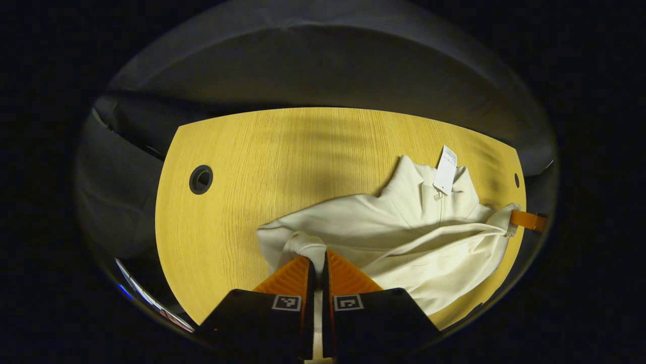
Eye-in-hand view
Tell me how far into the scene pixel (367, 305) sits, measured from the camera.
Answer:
0.057 m
